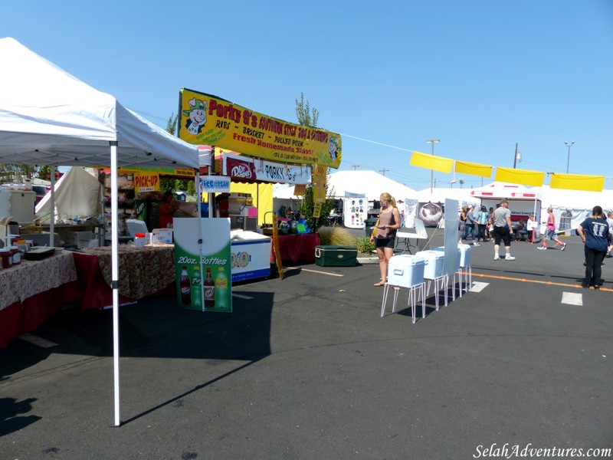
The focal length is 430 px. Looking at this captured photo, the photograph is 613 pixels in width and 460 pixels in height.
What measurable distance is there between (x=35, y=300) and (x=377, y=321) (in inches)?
173

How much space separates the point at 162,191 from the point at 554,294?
14912 mm

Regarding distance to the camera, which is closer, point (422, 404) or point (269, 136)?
point (422, 404)

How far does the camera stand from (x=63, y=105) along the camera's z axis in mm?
3594

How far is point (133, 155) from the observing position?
5711mm

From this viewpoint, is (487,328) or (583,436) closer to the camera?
(583,436)

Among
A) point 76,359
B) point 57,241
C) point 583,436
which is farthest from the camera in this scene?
point 57,241

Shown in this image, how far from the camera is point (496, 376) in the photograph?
168 inches

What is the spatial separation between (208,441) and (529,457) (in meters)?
2.20

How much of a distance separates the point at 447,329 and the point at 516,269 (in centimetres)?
711

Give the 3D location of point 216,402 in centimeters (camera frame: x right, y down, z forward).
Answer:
(-74, 143, 356)

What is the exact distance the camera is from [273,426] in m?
3.21

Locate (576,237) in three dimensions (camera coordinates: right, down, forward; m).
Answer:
(18.10, 0.49, 28.86)

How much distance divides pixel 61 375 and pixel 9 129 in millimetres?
2272

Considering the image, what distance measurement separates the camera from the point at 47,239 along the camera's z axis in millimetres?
8641

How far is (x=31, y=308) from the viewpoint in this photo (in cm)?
504

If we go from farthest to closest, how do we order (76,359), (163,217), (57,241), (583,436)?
(163,217)
(57,241)
(76,359)
(583,436)

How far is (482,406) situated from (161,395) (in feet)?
8.89

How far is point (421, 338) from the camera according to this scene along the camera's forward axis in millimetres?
5445

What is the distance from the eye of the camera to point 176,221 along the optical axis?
253 inches

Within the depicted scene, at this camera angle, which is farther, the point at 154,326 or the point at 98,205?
the point at 98,205

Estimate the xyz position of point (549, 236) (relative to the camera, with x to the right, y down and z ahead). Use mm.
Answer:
(11837, 317, 20953)

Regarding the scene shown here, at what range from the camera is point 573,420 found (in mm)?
3383
